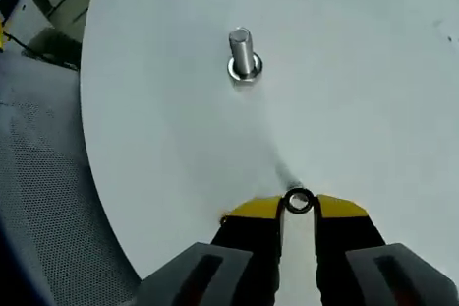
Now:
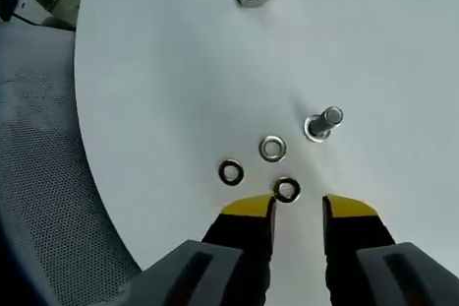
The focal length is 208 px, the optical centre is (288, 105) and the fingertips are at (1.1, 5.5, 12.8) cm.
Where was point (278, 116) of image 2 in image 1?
[267, 178]
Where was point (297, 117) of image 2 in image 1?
[282, 181]
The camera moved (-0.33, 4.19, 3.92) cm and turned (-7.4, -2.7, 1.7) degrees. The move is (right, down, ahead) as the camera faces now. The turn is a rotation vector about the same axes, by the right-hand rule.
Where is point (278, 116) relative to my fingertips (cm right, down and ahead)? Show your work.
Match in image 1: (267, 178)
Lens distortion: too large to triangulate
Depth by eye: about 15.4 cm
Right of the camera = (x - centre x) * depth / focal length = (278 - 288) * 15.4 / 208 = -0.7 cm
Down from the camera = (y - centre y) * depth / focal length = (116 - 105) * 15.4 / 208 = 0.8 cm
From the fingertips = (right, down, depth) - fingertips = (-0.7, 0.8, 15.4) - (1.1, 5.5, 12.8) = (-1.8, -4.7, 2.6) cm
Between the fingers? no
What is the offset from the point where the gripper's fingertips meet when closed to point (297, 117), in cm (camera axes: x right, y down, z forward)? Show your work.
Match in image 1: (282, 181)
Lens distortion: too large to triangulate
Depth by eye: about 15.4 cm
Right of the camera = (x - centre x) * depth / focal length = (297 - 288) * 15.4 / 208 = 0.7 cm
Down from the camera = (y - centre y) * depth / focal length = (117 - 105) * 15.4 / 208 = 0.9 cm
From the fingertips = (right, down, depth) - fingertips = (0.7, 0.9, 15.4) - (1.1, 5.5, 12.8) = (-0.4, -4.6, 2.6) cm
Between the fingers? no
